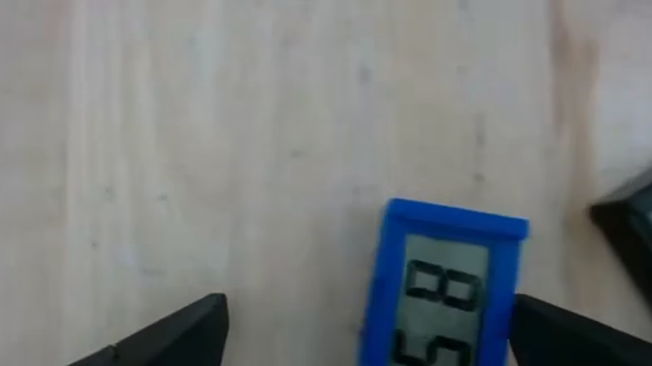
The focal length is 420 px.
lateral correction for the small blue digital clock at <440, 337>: right
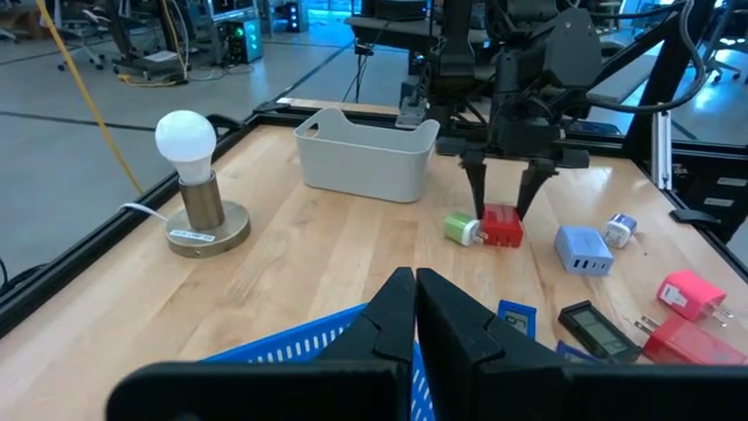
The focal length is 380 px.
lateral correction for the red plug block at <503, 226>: right
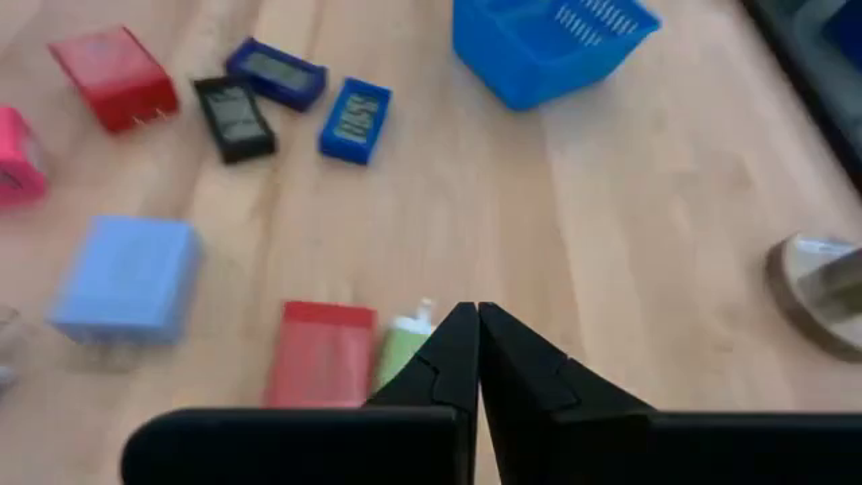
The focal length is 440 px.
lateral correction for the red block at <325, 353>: left
